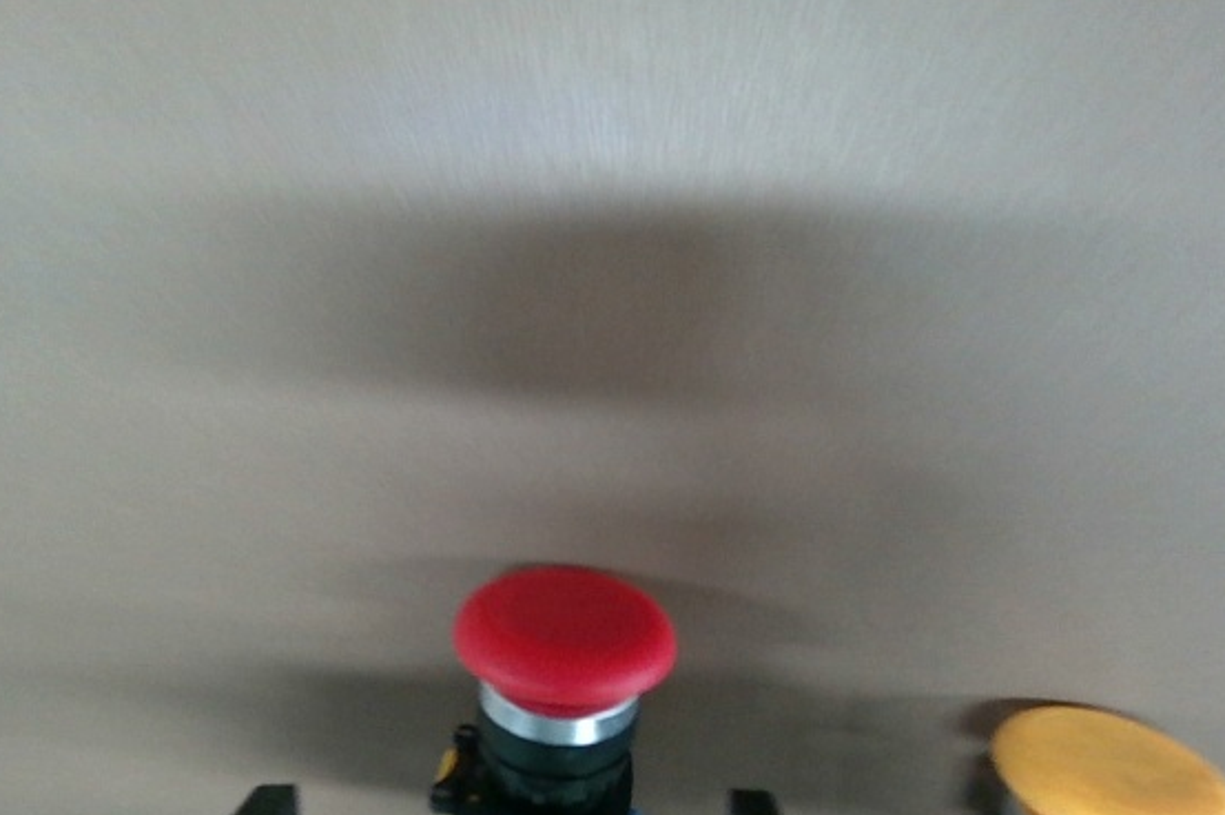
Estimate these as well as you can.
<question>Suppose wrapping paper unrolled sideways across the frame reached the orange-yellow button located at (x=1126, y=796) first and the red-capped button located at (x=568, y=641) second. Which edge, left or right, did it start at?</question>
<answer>right</answer>
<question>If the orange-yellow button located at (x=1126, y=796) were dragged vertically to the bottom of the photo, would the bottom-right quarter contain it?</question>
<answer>yes</answer>
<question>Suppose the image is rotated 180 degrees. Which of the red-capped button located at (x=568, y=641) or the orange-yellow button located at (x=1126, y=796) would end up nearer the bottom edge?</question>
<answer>the red-capped button</answer>
